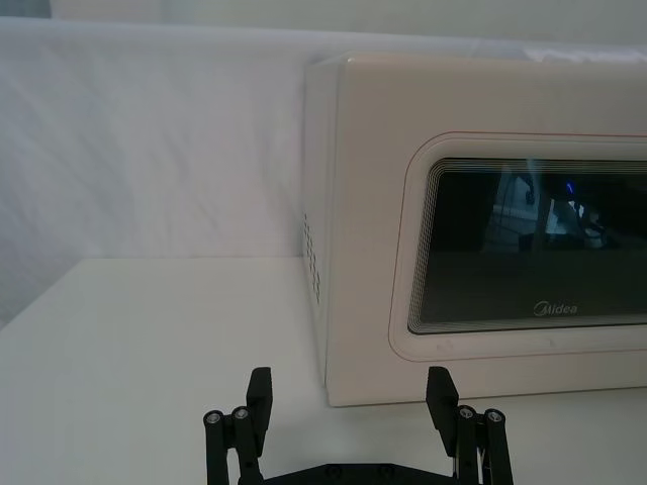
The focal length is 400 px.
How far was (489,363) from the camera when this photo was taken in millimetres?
296

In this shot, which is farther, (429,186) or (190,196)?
(190,196)

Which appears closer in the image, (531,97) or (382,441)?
(531,97)

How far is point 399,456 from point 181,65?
18.11 inches

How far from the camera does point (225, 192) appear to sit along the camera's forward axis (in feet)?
1.755

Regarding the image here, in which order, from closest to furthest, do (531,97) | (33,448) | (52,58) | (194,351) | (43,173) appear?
(531,97), (33,448), (194,351), (52,58), (43,173)

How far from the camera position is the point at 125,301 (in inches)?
17.95

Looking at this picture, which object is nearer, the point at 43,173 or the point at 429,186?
the point at 429,186

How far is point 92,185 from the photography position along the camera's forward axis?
51.1 cm

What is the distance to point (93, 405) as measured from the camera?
324 mm

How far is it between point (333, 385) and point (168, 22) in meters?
0.552

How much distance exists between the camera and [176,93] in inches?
18.78

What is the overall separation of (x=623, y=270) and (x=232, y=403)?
1.044ft

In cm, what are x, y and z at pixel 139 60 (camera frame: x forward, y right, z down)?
(45.8, -21.6, -21.1)

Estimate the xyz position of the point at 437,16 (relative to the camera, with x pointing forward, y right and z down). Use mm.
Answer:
(591, 164, -336)

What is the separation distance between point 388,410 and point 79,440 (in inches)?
9.35

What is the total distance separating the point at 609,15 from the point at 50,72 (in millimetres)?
801

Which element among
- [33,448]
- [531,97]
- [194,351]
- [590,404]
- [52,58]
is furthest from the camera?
[52,58]

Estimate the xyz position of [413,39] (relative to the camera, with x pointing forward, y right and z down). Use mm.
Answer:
(493, 108, -252)

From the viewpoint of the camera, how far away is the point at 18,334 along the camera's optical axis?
1.286 feet

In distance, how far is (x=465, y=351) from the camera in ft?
0.949

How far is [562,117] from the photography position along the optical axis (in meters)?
0.225

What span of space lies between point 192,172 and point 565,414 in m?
0.474
